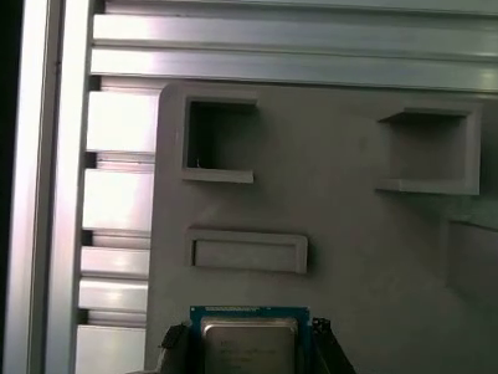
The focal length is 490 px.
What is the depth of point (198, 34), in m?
0.252
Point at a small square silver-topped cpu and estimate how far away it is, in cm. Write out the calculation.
Pixel: (250, 352)
Edge pixels: (204, 369), (296, 369)
Apparent span = 296 - 204 = 92 px
Actual span ≈ 2.7 cm
Distance from the camera = focal length × actual span / apparent span = 490 × 2.7 / 92 = 14.4 cm
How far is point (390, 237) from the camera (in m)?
0.239
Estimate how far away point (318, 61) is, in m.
0.250
